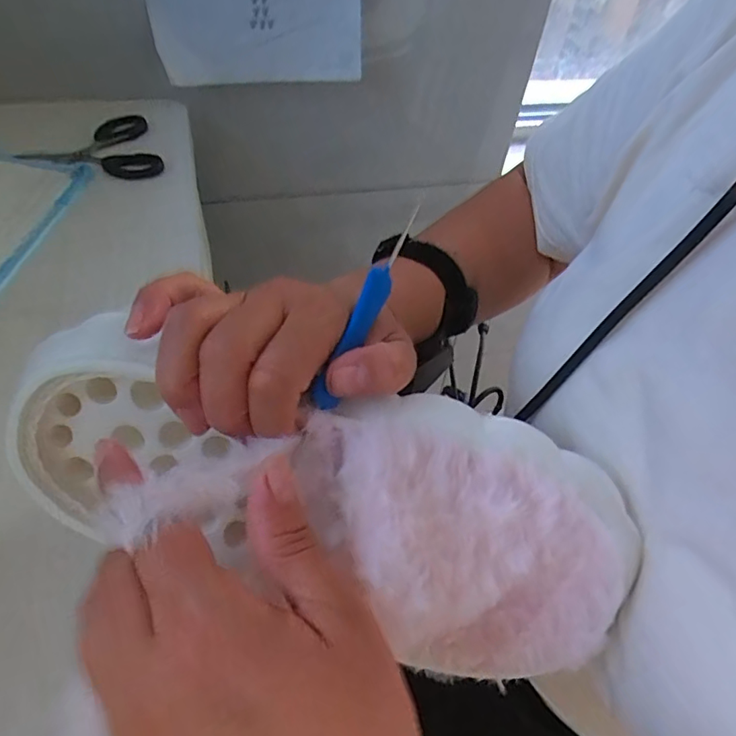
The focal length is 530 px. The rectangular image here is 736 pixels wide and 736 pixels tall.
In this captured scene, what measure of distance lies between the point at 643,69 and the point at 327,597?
29.5 cm

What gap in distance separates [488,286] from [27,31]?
59.2cm

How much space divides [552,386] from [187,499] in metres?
0.178

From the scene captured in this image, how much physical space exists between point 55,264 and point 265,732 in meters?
0.384

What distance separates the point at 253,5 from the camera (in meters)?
0.517

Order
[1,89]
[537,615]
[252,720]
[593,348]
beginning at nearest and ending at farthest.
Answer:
1. [252,720]
2. [537,615]
3. [593,348]
4. [1,89]

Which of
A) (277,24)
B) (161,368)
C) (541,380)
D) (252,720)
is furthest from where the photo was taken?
(277,24)

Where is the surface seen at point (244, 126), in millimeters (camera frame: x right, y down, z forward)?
(-144, -282, 617)

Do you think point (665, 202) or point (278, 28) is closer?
point (665, 202)

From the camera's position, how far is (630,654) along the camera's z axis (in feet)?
0.720

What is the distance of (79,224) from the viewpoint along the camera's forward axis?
0.420 m

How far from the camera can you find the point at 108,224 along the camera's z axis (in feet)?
1.424

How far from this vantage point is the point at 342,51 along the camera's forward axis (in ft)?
1.825

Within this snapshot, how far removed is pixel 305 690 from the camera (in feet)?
0.447

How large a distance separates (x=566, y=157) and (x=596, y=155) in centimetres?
2.9

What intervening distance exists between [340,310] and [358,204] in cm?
72.8

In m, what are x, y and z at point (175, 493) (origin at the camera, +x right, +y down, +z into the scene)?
(-0.059, 0.039, 0.162)

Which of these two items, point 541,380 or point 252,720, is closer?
point 252,720

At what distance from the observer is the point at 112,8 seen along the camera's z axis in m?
0.573

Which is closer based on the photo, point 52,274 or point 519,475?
point 519,475

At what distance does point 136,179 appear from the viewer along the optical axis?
0.463m

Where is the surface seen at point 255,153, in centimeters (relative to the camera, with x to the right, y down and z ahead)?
(-14.0, -26.7, 65.5)

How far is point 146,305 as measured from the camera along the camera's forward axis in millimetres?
207
